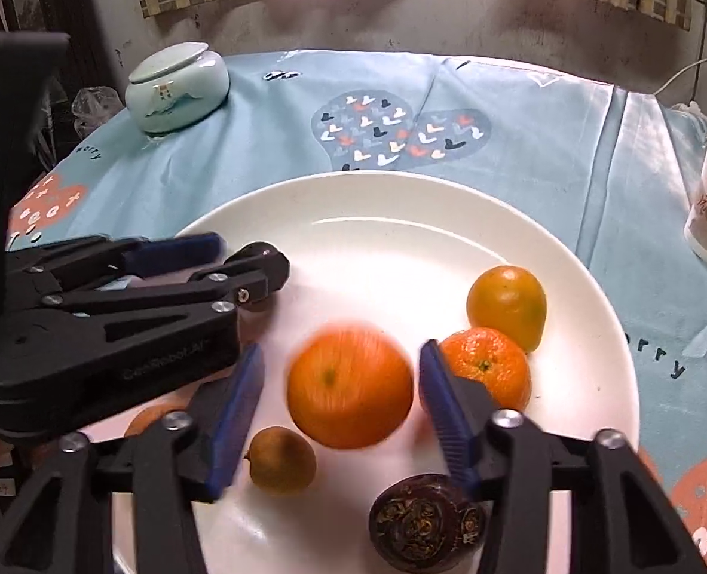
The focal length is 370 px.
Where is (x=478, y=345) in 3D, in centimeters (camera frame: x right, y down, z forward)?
(4.7, 2.3, 13.3)

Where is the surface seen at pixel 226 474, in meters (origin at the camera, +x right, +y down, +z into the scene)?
(-0.027, 0.041, 0.069)

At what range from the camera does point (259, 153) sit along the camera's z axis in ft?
0.99

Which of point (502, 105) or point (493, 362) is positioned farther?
point (502, 105)

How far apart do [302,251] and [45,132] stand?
1799 mm

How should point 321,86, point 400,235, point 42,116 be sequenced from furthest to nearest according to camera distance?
point 42,116 → point 321,86 → point 400,235

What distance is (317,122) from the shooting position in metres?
0.33

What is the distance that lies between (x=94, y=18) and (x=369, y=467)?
171.5 cm

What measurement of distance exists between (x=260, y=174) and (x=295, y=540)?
25.9 centimetres

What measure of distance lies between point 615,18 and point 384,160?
82.3cm

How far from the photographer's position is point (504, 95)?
1.059ft

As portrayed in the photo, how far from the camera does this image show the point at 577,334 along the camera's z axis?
15.4 cm

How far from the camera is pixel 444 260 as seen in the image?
7.94 inches

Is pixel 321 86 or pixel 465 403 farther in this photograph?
pixel 321 86

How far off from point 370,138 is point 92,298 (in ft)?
0.90

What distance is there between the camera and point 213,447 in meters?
0.07

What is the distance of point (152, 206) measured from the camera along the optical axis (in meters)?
0.28

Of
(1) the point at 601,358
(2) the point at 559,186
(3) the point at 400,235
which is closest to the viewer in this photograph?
(1) the point at 601,358

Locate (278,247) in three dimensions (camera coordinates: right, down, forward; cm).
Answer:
(-4.5, -2.3, 21.7)

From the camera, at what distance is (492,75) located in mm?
353

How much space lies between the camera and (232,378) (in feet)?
0.31

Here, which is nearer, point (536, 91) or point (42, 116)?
point (536, 91)

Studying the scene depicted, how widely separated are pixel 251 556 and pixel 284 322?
12.0 cm
